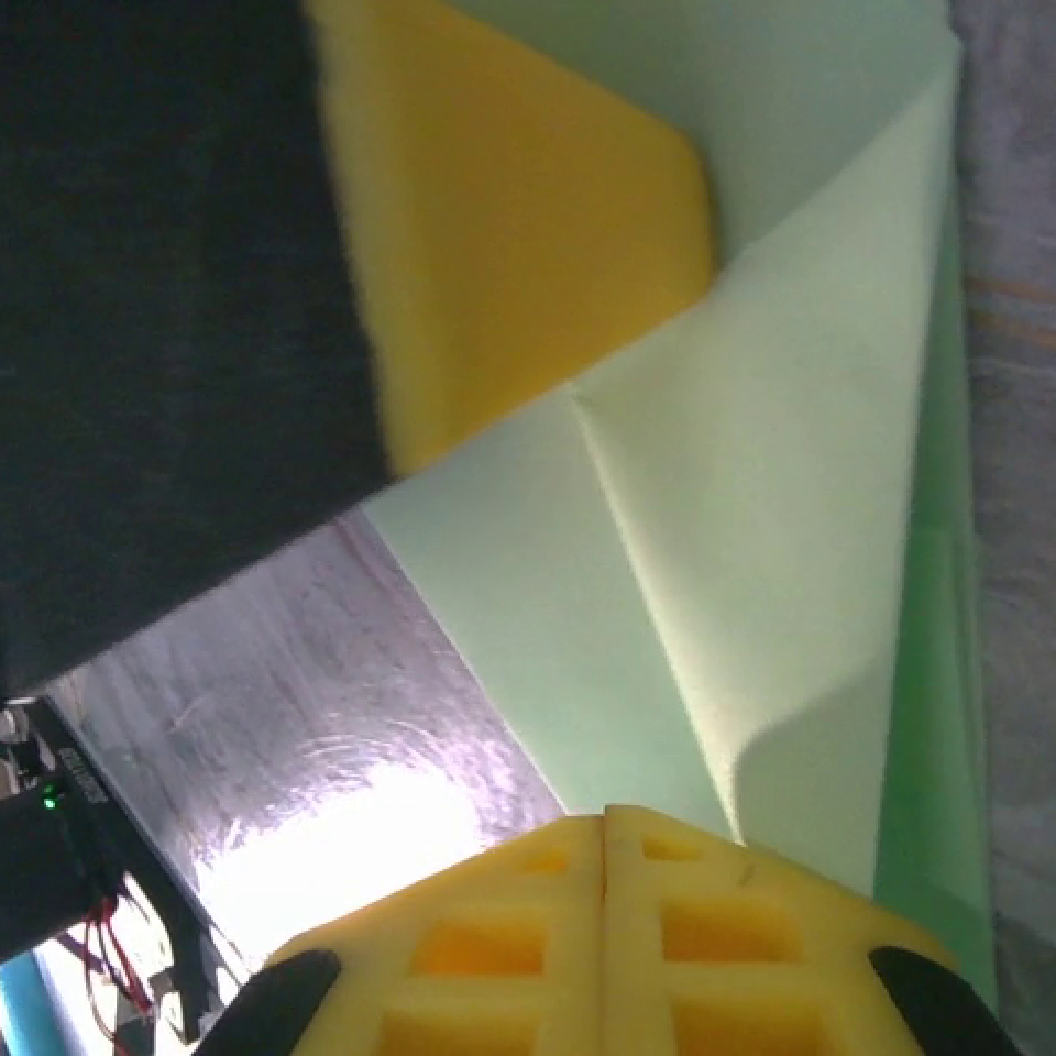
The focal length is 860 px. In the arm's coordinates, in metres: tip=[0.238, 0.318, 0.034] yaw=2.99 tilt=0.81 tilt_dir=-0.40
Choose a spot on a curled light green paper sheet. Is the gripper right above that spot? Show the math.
Curled light green paper sheet: pixel (658, 559)
Where the gripper would land: (703, 791)
Gap right in the picture ~ -0.005 m
Gap up in the picture ~ 0.029 m
Picture right, in the arm's axes = (cos(yaw), sin(yaw)) = (cos(2.99), sin(2.99)) = (-0.989, 0.151)
Picture up, in the arm's axes = (-sin(yaw), cos(yaw)) = (-0.151, -0.989)
Move = gap right * picture right + gap up * picture up = -0.005 * (-0.989, 0.151) + 0.029 * (-0.151, -0.989) = (0.001, -0.029) m
Goal = tip + move = (0.238, 0.318) + (0.001, -0.029) = (0.239, 0.289) m
Length of the move = sqrt(0.001**2 + (-0.029)**2) = 0.029 m
Lined up (within 0.02 m)? 0.029 >= 0.02, so no
